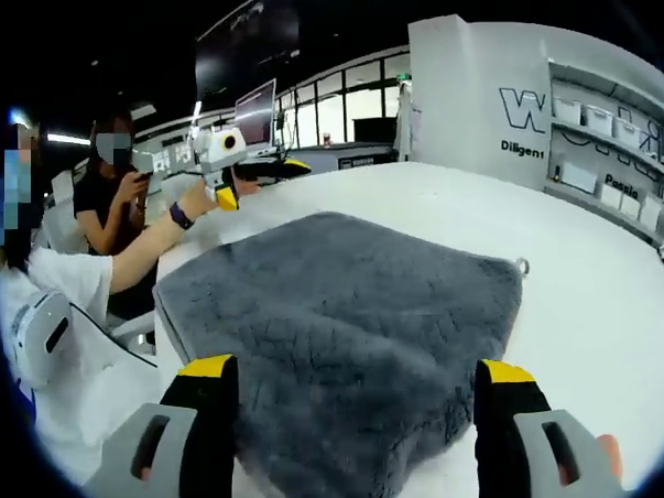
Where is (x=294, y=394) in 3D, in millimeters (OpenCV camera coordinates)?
(-25, 90, 123)

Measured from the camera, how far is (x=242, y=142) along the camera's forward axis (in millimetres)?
351

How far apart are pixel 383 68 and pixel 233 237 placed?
4.188 metres

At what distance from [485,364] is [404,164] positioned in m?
1.146

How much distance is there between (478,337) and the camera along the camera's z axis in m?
0.143

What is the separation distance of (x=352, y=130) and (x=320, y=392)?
15.392 feet

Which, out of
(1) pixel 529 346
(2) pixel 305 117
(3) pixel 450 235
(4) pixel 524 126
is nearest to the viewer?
(1) pixel 529 346

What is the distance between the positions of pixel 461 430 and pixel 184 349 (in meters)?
0.226

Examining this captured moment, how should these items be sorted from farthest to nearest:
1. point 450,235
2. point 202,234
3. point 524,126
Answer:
point 524,126
point 202,234
point 450,235

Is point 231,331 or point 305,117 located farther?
point 305,117

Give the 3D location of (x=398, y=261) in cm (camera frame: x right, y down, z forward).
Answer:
(7.5, 1.4, 25.8)

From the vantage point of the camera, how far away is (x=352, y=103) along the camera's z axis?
152.81 inches

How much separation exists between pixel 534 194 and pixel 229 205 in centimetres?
96.1

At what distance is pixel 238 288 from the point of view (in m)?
0.206

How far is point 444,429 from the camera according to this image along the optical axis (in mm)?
87

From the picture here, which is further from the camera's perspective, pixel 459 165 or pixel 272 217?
pixel 459 165

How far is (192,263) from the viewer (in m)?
0.272

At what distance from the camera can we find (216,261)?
27.5cm

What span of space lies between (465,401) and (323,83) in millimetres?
5625

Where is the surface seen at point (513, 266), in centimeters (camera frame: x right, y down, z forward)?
(20.7, 1.8, 20.7)

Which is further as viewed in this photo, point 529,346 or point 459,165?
point 459,165

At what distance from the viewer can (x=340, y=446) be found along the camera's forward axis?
0.088m

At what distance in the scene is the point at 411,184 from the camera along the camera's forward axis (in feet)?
2.202
